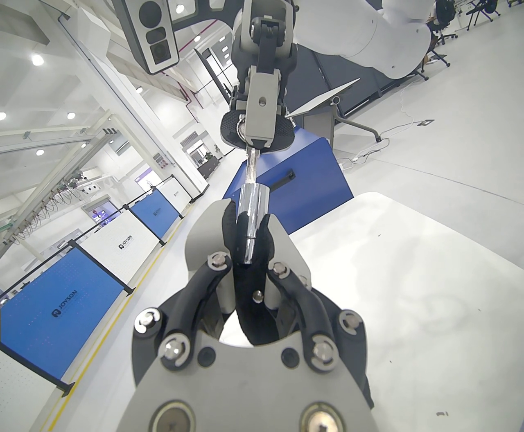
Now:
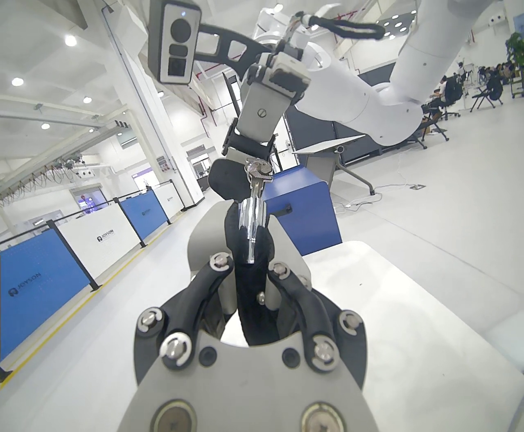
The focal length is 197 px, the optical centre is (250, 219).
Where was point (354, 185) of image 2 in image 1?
[358, 136]
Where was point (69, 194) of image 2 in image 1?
[82, 212]
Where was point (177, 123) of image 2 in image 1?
[163, 116]
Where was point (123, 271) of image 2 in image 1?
[151, 271]
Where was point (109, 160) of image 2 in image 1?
[109, 170]
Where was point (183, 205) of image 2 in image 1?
[190, 197]
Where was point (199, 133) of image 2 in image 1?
[188, 120]
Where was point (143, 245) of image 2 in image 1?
[163, 243]
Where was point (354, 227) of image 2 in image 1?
[365, 179]
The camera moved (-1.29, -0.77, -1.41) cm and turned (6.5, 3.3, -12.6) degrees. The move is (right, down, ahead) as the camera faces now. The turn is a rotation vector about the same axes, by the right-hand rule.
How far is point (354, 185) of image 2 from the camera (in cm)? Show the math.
Same point in image 1: (358, 136)
Lens distortion: small
Without the rotation = (358, 136) rotated by (-6.5, -3.3, 12.6) degrees = (353, 185)
Disparity in x = 353 - 354 = -1 px, too small to triangulate
Estimated depth ~ 299.0 cm
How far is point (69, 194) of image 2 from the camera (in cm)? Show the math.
Same point in image 1: (82, 212)
Lens distortion: too large to triangulate
Estimated depth ~ 471.0 cm
